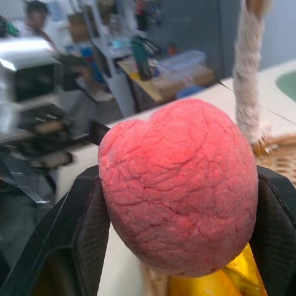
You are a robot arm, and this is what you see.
To fit around the peach located at [178, 194], the fingers should spread 5 cm.
The camera depth at the peach located at [178, 194] is 7 cm.
